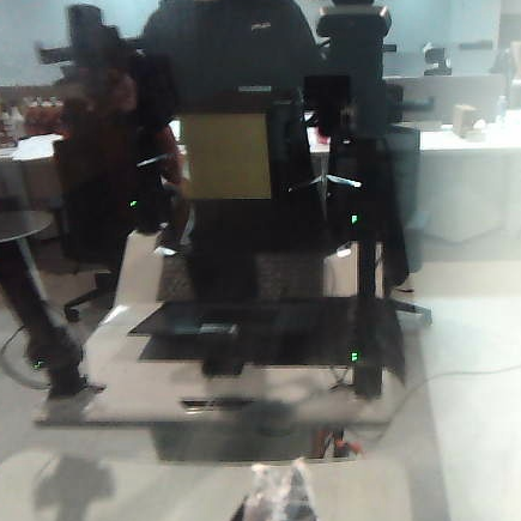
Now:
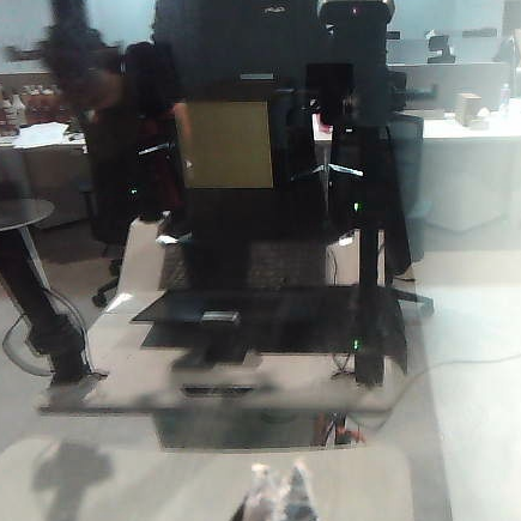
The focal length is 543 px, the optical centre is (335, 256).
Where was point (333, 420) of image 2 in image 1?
[332, 433]
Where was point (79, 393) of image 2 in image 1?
[77, 406]
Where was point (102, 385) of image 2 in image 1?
[100, 398]
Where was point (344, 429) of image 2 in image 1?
[342, 441]
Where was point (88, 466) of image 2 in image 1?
[85, 480]
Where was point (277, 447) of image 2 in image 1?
[275, 459]
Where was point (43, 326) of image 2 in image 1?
[42, 338]
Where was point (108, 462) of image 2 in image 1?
[109, 475]
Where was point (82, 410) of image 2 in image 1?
[79, 423]
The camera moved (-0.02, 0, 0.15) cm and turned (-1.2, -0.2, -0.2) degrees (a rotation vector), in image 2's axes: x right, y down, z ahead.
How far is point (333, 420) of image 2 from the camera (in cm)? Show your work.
In image 1: (332, 433)
Lens distortion: small
Corrected for the turn = (332, 433) rotated by (1.2, 0.2, 0.2) degrees = (333, 420)
Shift in x = 333 - 333 = 0 px, too small to triangulate
Depth ≈ 104.4 cm
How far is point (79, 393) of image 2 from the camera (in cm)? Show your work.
In image 1: (77, 406)
Lens distortion: small
Corrected for the turn = (77, 406) rotated by (1.2, 0.2, 0.2) degrees = (80, 393)
Shift in x = 80 - 79 = 1 px, too small to triangulate
Depth ≈ 109.7 cm
